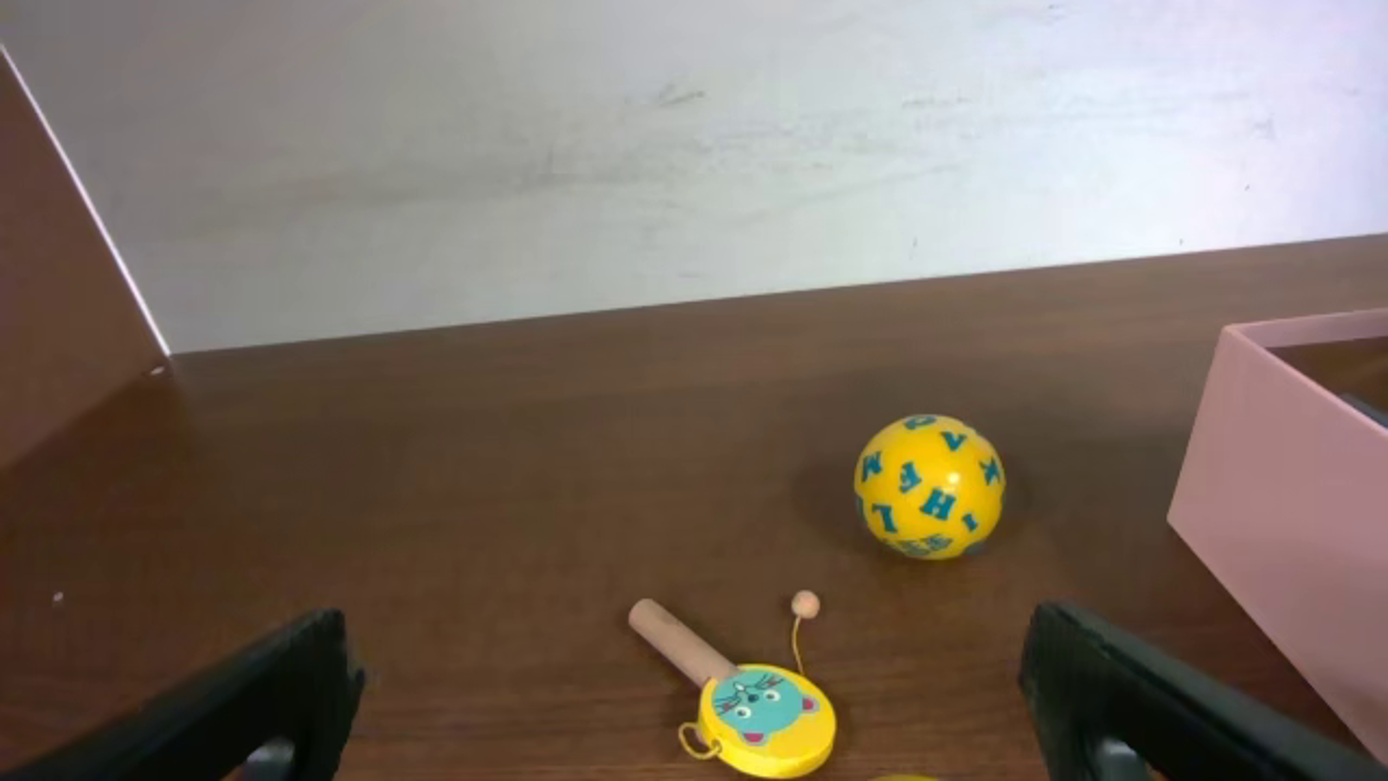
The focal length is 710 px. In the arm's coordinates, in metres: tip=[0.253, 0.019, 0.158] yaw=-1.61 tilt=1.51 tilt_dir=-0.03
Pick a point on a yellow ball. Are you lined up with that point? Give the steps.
Yellow ball: at (927, 480)
Spot straight below the gripper: below the picture
Gap right in the picture ≈ 0.085 m
Gap up in the picture ≈ 0.174 m
Picture right, in the arm's axes = (cos(yaw), sin(yaw)) = (cos(-1.61), sin(-1.61)) = (-0.039, -0.999)
Picture up, in the arm's axes = (-sin(yaw), cos(yaw)) = (0.999, -0.039)
Move = gap right × picture right + gap up × picture up = 0.085 × (-0.039, -0.999) + 0.174 × (0.999, -0.039) = (0.171, -0.092) m
Target = tip + move = (0.253, 0.019) + (0.171, -0.092) = (0.424, -0.073) m
Distance to move = √(0.171² + (-0.092)²) = 0.194 m
Lined up (within 0.02 m)? 0.194 ≥ 0.02, so no
